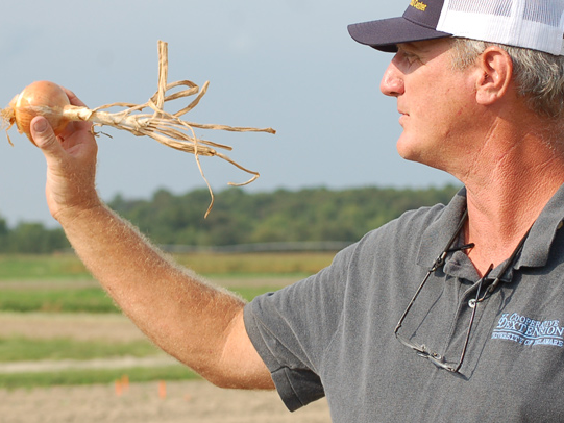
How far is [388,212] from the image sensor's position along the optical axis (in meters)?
36.1

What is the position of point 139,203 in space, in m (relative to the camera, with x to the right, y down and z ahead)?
(-5.86, -0.33, 36.24)

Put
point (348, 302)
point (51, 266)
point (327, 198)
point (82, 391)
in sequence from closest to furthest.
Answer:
1. point (348, 302)
2. point (82, 391)
3. point (51, 266)
4. point (327, 198)

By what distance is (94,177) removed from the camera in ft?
7.90

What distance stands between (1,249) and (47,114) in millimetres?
34275

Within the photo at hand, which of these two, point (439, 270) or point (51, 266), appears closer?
point (439, 270)

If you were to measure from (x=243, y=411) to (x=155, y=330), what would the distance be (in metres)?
6.56

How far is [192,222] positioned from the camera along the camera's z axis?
115 ft

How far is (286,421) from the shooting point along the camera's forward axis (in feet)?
27.5

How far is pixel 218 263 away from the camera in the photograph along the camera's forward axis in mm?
30529

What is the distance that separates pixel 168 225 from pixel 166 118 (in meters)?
33.0

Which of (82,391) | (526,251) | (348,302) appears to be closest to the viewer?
(526,251)

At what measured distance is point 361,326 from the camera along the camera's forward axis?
2.09 meters

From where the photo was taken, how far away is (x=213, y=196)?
7.27 feet

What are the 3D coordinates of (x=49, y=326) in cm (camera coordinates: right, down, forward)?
(-423, 210, 1619)

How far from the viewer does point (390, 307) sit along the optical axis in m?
2.03

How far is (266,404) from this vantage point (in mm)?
9010

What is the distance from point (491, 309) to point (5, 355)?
11647 mm

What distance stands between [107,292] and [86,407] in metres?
6.94

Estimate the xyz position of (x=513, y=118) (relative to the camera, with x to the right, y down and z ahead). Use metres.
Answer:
(0.52, -0.21, 1.94)

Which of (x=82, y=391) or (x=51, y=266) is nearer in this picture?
(x=82, y=391)

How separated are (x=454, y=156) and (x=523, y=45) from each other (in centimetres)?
30
